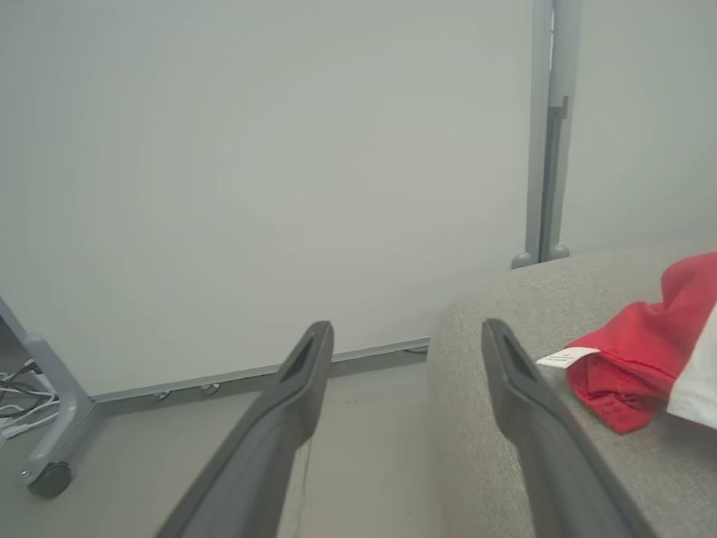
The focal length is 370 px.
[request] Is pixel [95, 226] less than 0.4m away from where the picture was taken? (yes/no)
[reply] no
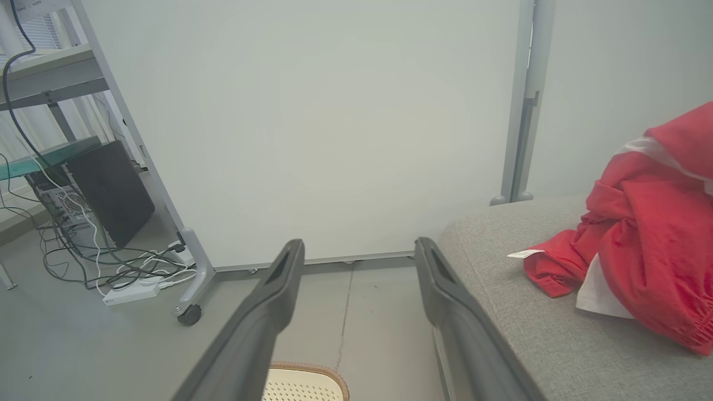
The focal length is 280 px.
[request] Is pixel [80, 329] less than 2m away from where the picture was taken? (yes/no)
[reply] yes
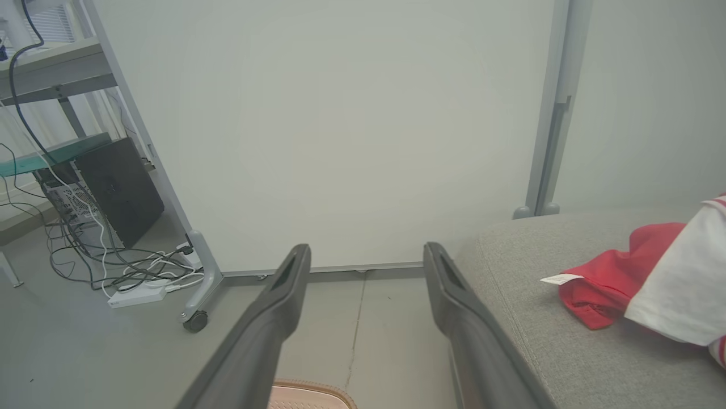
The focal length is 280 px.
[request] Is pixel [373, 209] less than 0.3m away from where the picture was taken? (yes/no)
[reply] no
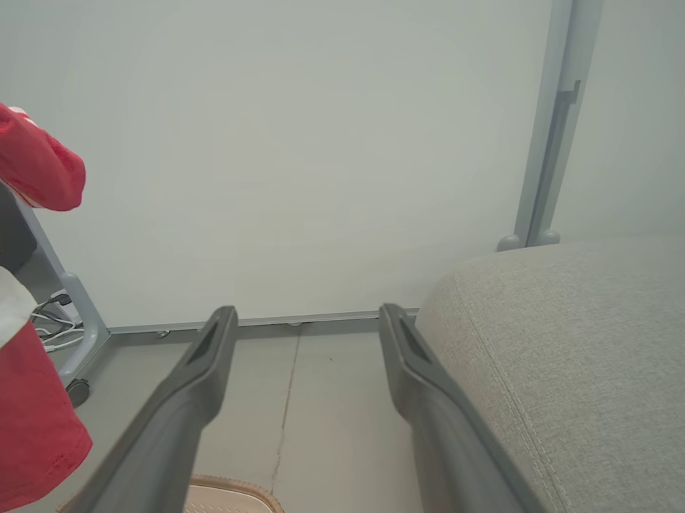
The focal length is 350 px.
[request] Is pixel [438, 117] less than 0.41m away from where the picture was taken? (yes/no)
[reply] no
